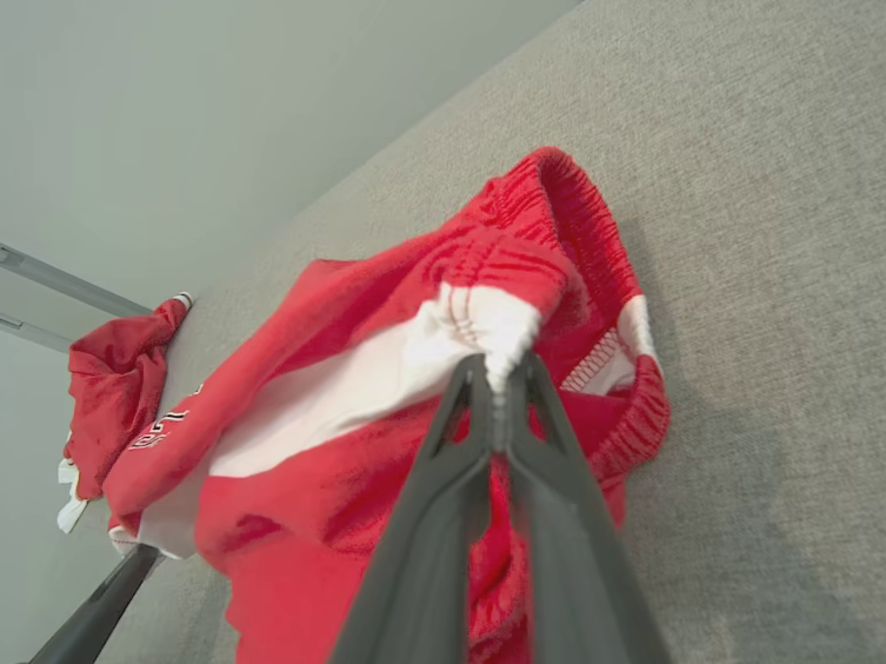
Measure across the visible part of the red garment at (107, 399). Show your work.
True span ≈ 15.8 cm
Edges: (78, 497), (133, 316)
Span in the image = √((133 - 78)² + (497 - 316)²) = 189 px
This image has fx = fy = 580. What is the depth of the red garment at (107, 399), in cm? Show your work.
Depth = focal length × true span / span in the image = 580 × 15.8 / 189 = 48.5 cm
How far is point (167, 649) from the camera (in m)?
0.307
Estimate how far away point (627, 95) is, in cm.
24.9
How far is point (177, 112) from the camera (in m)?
0.743
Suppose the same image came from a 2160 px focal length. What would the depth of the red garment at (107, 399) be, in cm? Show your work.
Depth = focal length × true span / span in the image = 2160 × 15.8 / 189 = 180.6 cm
